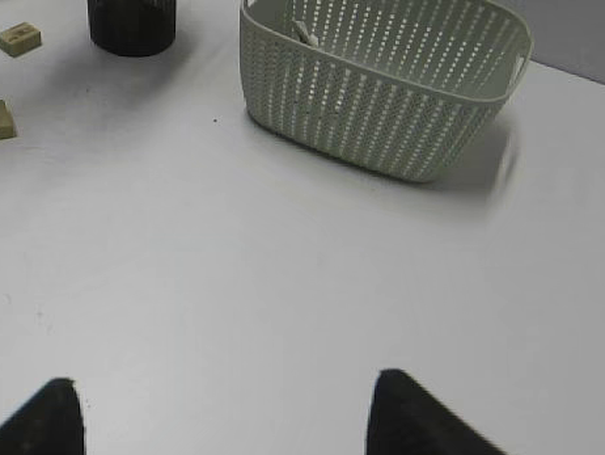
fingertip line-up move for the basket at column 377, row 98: right by 109 millimetres, then up by 10 millimetres
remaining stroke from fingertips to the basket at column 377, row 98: 357 millimetres
